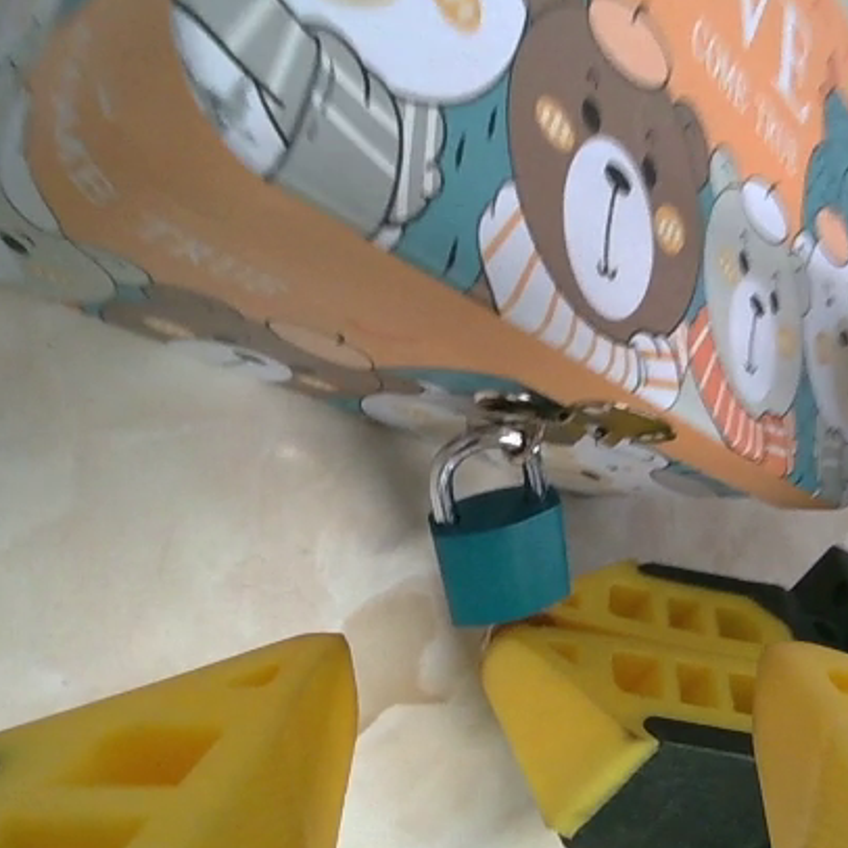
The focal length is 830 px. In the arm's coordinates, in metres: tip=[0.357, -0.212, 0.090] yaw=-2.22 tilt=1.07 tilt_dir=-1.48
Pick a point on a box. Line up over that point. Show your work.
Box: at (581, 124)
Where the gripper would land: (191, 625)
Error right in the picture ≈ 0.008 m
Error up in the picture ≈ 0.072 m
Picture right, in the arm's axes = (cos(yaw), sin(yaw)) = (cos(-2.22), sin(-2.22)) = (-0.605, -0.797)
Picture up, in the arm's axes = (-sin(yaw), cos(yaw)) = (0.797, -0.605)
Move = error right × picture right + error up × picture up = 0.008 × (-0.605, -0.797) + 0.072 × (0.797, -0.605) = (0.053, -0.050) m
New position = tip + move = (0.357, -0.212) + (0.053, -0.050) = (0.410, -0.262) m
Length of the move = √(0.053² + (-0.050)²) = 0.073 m
Lined up before the move (within 0.02 m)? 0.073 ≥ 0.02, so no
